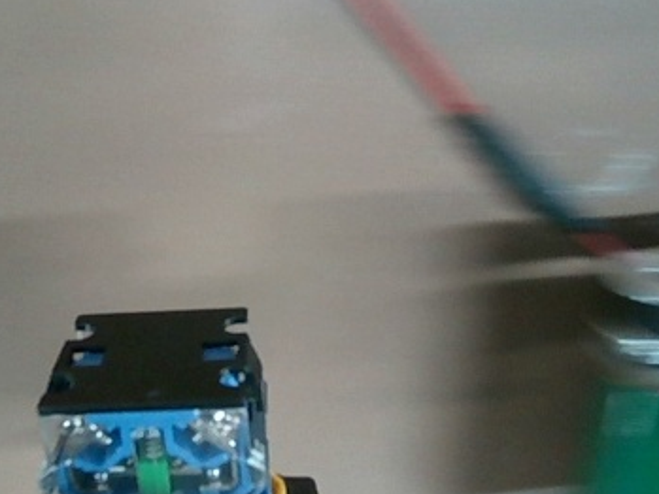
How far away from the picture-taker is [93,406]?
11.0cm

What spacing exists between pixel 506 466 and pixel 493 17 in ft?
0.554

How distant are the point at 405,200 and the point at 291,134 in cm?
4.2

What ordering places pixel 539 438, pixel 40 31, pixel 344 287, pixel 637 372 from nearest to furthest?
pixel 40 31, pixel 637 372, pixel 344 287, pixel 539 438

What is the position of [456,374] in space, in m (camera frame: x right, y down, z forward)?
(0.043, 0.045, 0.264)

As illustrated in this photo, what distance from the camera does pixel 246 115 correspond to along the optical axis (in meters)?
0.207

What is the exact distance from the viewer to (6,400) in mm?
227

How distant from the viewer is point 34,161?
0.197 meters

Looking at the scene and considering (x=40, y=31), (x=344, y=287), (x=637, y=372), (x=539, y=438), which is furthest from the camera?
(x=539, y=438)

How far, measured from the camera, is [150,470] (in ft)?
0.374

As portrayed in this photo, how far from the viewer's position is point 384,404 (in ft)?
0.863

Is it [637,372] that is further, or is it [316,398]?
[316,398]

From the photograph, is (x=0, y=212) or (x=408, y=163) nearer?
(x=0, y=212)

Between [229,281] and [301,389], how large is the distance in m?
0.050

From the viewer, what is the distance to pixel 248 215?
0.220 metres

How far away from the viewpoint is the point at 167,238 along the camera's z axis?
21.7 centimetres

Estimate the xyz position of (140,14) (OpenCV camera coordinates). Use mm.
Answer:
(-50, -61, 188)

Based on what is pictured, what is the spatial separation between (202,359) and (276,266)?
10.7cm

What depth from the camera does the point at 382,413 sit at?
0.868ft

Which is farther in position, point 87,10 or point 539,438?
point 539,438

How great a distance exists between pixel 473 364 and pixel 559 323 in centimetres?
3.3

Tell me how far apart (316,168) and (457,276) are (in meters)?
0.063

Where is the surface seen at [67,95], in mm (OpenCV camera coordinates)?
(-71, -41, 192)
